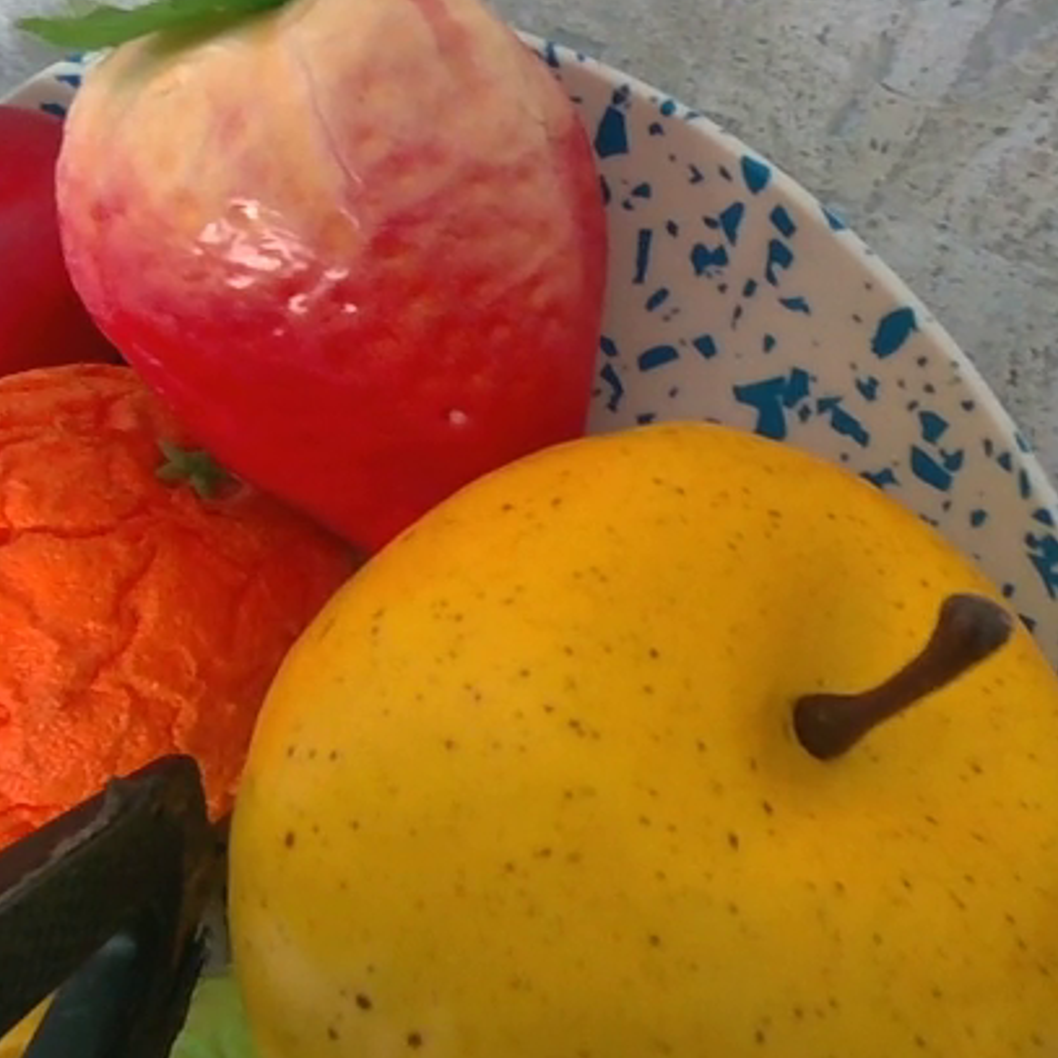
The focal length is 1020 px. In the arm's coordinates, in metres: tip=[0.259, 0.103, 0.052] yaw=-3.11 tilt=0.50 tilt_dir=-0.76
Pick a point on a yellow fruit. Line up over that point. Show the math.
Yellow fruit: pixel (643, 697)
Where the gripper would land: (673, 809)
Gap right in the image ~ 0.005 m (as if seen from straight overhead; perspective puts the point's pixel left of the landing spot)
Gap up in the image ~ 0.018 m
Image right, in the arm's axes = (cos(yaw), sin(yaw)) = (cos(-3.11), sin(-3.11)) = (-1.000, -0.032)
Image up, in the arm's axes = (-sin(yaw), cos(yaw)) = (0.032, -1.000)
Move = gap right * image right + gap up * image up = 0.005 * (-1.000, -0.032) + 0.018 * (0.032, -1.000) = (-0.004, -0.018) m
New position = tip + move = (0.259, 0.103) + (-0.004, -0.018) = (0.255, 0.085) m
Length of the move = sqrt((-0.004)**2 + (-0.018)**2) = 0.018 m
Lined up before moving (within 0.02 m)? 0.018 < 0.02, so yes
